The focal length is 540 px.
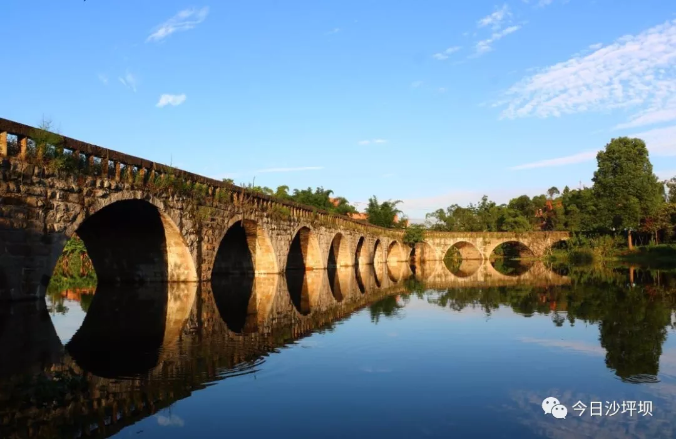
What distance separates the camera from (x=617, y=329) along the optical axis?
39.3 ft

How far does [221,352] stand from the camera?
30.1 feet

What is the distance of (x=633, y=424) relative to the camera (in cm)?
571

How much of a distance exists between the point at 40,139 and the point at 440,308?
12.1m

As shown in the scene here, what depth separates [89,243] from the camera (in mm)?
21578

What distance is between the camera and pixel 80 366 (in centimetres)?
801

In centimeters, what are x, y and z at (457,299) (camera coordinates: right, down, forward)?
(447, 297, 2022)

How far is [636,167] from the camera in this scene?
59719 mm

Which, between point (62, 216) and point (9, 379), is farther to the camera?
point (62, 216)

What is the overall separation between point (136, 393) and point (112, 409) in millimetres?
658

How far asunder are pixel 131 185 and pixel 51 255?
13.6ft

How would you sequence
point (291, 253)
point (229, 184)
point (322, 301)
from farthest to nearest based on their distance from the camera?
point (291, 253) > point (229, 184) > point (322, 301)

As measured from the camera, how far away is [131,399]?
6.41 meters

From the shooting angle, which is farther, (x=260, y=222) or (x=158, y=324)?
(x=260, y=222)

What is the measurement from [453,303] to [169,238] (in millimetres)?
10586

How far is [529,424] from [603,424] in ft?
2.52

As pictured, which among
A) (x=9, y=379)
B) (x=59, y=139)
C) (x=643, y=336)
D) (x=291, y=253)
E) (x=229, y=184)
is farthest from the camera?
(x=291, y=253)

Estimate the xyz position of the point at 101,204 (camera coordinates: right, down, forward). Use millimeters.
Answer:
(-6544, -416, 15008)

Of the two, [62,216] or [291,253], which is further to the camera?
[291,253]

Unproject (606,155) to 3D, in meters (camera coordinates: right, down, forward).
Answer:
(30.42, -7.22, 61.31)

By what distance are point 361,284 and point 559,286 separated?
9.49m

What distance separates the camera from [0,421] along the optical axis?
546cm

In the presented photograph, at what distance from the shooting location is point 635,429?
18.3ft
